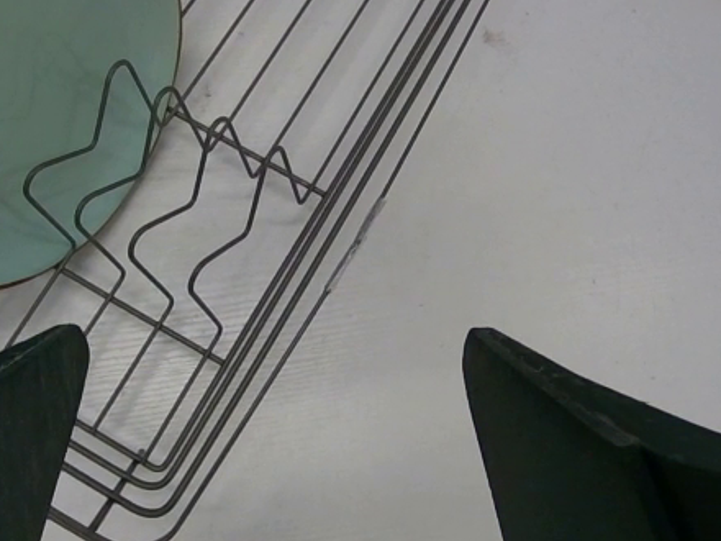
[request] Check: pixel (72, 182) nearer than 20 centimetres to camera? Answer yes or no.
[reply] No.
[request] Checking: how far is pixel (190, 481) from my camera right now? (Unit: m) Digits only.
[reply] 0.331
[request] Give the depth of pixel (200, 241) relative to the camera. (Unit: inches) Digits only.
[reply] 14.2
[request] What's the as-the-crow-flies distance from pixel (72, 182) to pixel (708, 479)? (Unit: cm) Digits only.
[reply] 31.1
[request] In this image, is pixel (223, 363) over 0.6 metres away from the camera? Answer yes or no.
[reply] No.
